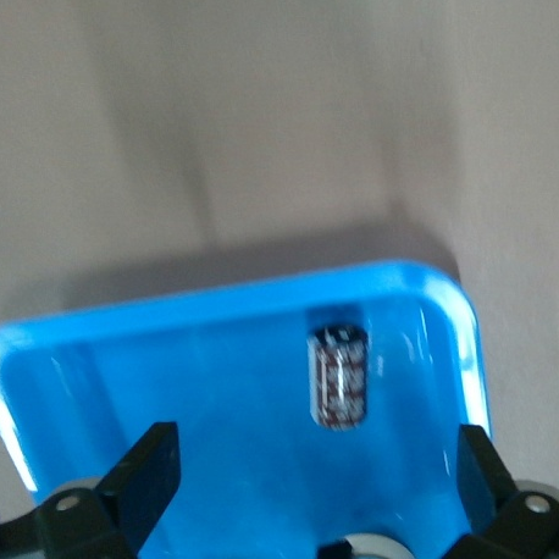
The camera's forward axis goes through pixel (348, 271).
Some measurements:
> Compute the position of the capacitor relative to the camera in millimetres. Axis convention: x right, y down, z forward.
(-5, 50, 230)
